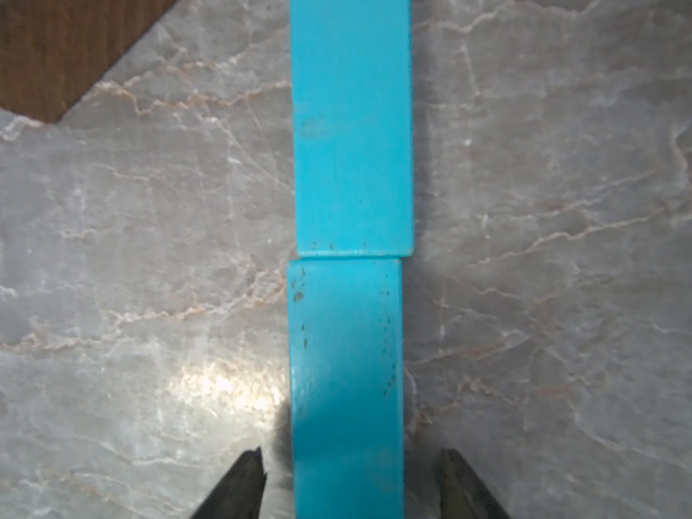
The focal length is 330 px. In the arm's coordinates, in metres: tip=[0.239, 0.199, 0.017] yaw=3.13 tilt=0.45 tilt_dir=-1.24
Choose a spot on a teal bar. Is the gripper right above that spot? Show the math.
Teal bar: pixel (346, 335)
Where the gripper would land: (346, 476)
Error right in the picture ≈ 0.002 m
Error up in the picture ≈ 0.040 m
Picture right, in the arm's axes = (cos(yaw), sin(yaw)) = (cos(3.13), sin(3.13)) = (-1.000, 0.012)
Picture up, in the arm's axes = (-sin(yaw), cos(yaw)) = (-0.012, -1.000)
Move = error right * picture right + error up * picture up = 0.002 * (-1.000, 0.012) + 0.040 * (-0.012, -1.000) = (-0.002, -0.040) m
Goal = tip + move = (0.239, 0.199) + (-0.002, -0.040) = (0.237, 0.159) m
Length of the move = sqrt((-0.002)^2 + (-0.040)^2) = 0.040 m
Lined up (within 0.02 m)? 0.040 >= 0.02, so no
